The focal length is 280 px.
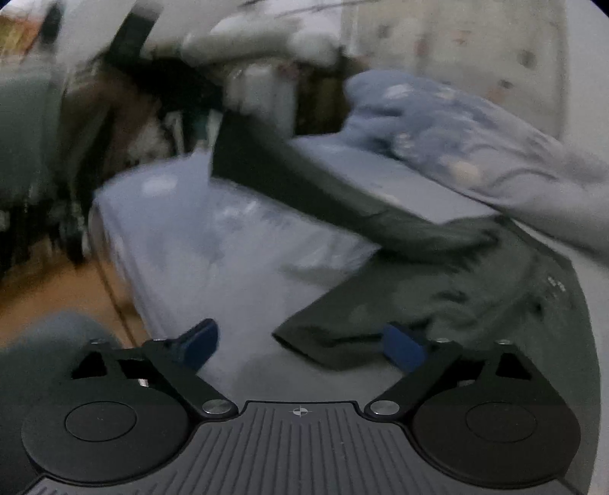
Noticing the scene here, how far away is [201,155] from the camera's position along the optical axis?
76.0 centimetres

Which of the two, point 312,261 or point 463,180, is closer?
point 312,261

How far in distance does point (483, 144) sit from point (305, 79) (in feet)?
3.04

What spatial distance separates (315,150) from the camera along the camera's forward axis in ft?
2.87

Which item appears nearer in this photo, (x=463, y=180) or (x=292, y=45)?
(x=463, y=180)

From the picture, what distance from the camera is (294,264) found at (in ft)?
1.30

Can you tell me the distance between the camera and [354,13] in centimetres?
117.6

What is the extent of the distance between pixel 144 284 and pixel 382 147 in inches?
32.70

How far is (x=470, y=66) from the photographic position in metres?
0.93

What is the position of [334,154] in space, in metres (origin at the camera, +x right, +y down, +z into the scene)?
(0.107, -0.319, 0.859)

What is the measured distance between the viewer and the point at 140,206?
0.51 metres

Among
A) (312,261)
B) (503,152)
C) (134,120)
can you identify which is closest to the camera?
(134,120)

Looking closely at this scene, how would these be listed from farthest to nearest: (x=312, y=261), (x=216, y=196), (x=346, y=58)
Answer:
1. (x=346, y=58)
2. (x=216, y=196)
3. (x=312, y=261)

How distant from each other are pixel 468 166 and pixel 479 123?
260 mm

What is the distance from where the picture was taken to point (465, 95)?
789mm

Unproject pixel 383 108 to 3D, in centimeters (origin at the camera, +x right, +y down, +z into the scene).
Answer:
(28.2, -50.0, 85.5)

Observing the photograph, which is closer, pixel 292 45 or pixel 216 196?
pixel 216 196

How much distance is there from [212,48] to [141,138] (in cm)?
60.5

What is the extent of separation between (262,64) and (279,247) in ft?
3.49

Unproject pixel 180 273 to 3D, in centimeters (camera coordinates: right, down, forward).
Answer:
(-16.1, 2.4, 36.2)

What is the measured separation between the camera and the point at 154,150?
1338 millimetres

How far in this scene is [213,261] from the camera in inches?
15.25

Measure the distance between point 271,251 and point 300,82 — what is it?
3.814ft
